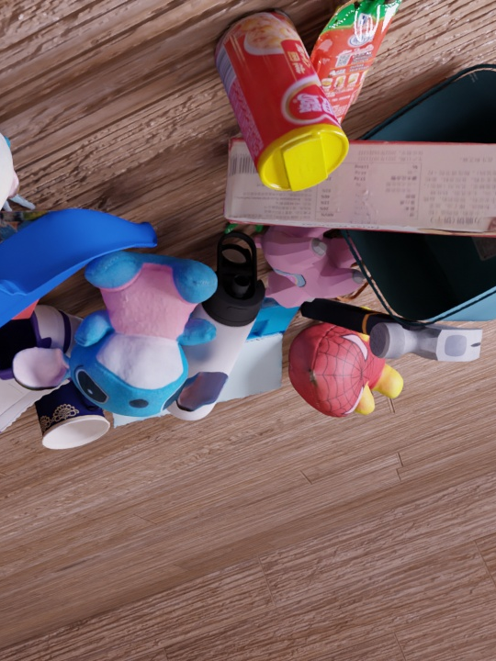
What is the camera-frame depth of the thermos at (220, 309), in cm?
95.4
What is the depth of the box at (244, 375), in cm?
107.1
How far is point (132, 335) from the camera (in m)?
0.811
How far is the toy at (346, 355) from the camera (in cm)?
113.7
